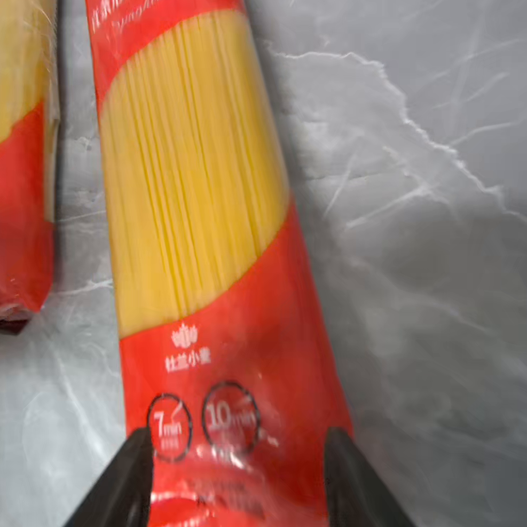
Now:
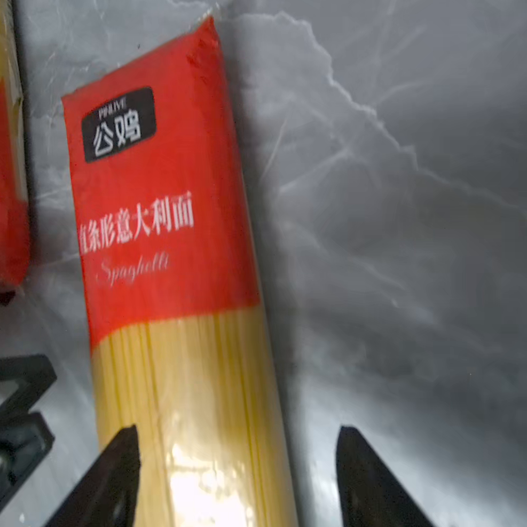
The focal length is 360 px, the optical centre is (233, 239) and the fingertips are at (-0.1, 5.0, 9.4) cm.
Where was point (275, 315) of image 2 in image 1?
[341, 362]
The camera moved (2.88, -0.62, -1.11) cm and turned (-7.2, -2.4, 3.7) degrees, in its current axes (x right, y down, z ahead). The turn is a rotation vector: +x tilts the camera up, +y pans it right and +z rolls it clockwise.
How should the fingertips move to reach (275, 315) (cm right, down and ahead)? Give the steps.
Same point in image 1: (341, 362)
Lens distortion: small
Corrected for the turn = (341, 362) rotated by (7.2, 2.4, -3.7) degrees = (360, 307)
Shift in x = 360 − 275 = 85 px
Pixels from centre = 360 − 233 = 127 px
Depth = (focal length × move right − pixels from centre × move ahead) / shift = (360 × 2.88 − 127 × (-1.11)) / 85 = (1036.8 − (-140.97)) / 85 = 1177.77 / 85 = 13.9 cm
Right of the camera = (x − centre x) × depth / focal length = (275 − 233) × 13.9 / 360 = 1.6 cm
Down from the camera = (y − centre y) × depth / focal length = (315 − 239) × 13.9 / 360 = 2.9 cm
Offset = (right, down, depth) − fingertips = (1.6, 2.9, 13.9) − (-0.1, 5.0, 9.4) = (1.7, -2.1, 4.5) cm
Would the fingertips close on that exact spot? no
